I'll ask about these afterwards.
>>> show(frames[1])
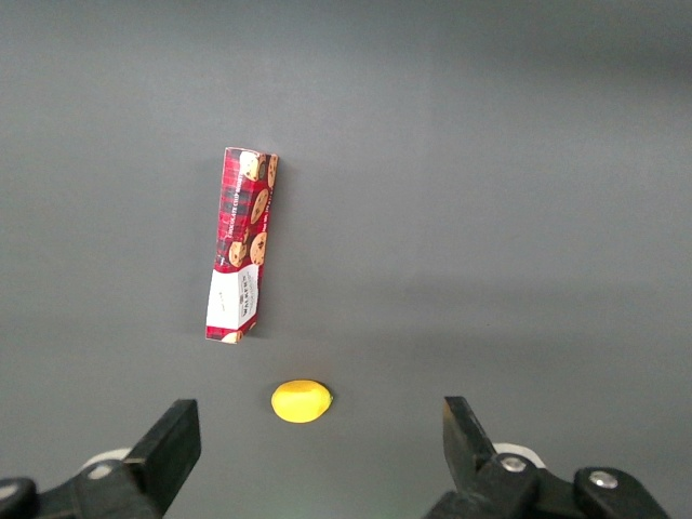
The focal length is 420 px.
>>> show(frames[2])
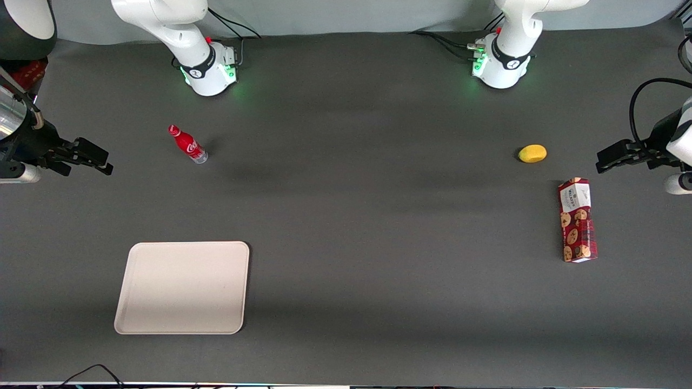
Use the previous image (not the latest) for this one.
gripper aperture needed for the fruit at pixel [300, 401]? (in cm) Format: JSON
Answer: {"result_cm": 5.8}
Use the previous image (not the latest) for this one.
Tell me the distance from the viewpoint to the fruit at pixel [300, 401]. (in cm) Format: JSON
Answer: {"result_cm": 56.9}
